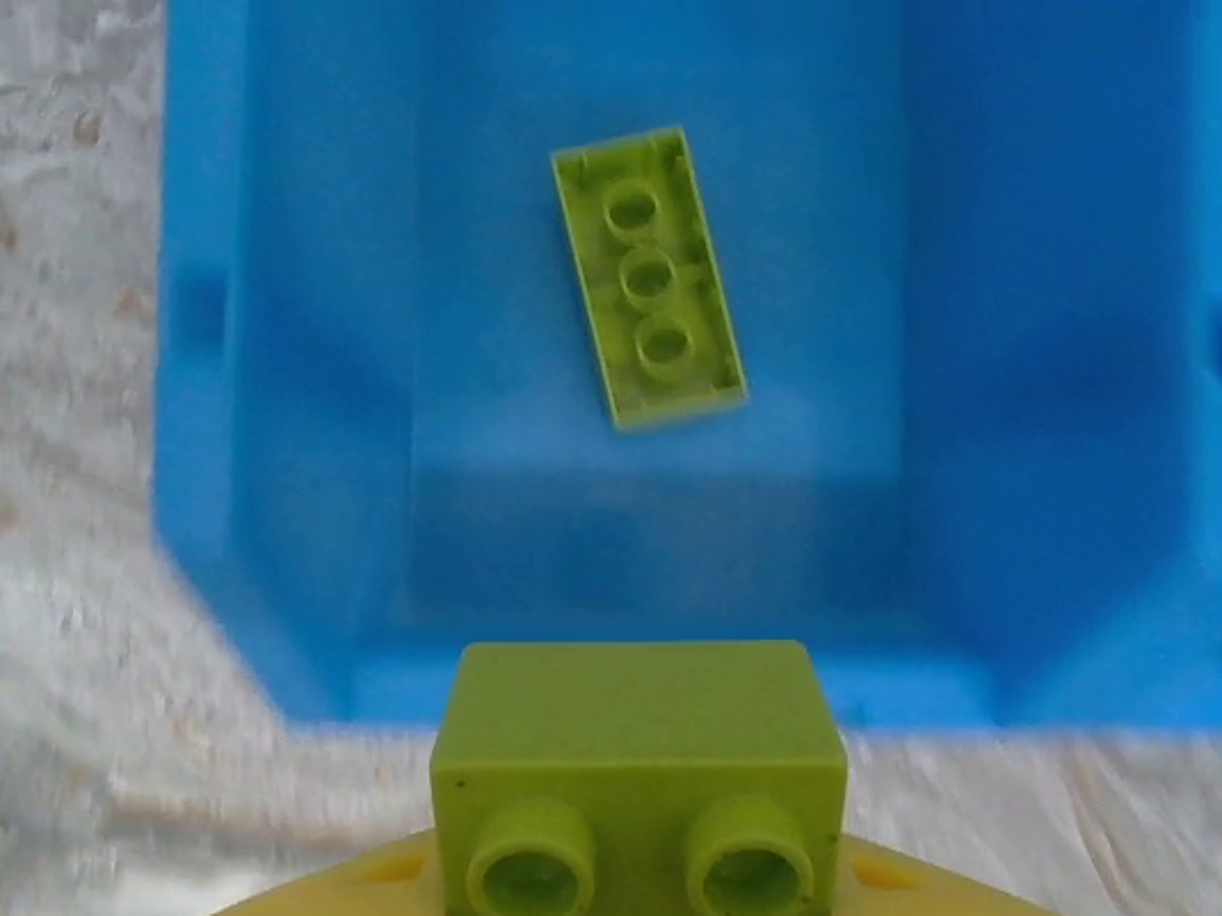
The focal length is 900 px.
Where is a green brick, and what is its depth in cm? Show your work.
Position in the image: (640, 798)
Edges: (444, 870), (832, 870)
Apparent size = 832 - 444 = 388 px
Physical size ≈ 3.1 cm
Distance from the camera = focal length × physical size / apparent size = 900 × 3.1 / 388 = 7.2 cm
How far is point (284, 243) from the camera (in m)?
0.135
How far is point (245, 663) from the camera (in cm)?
14.5
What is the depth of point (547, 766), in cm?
6.7
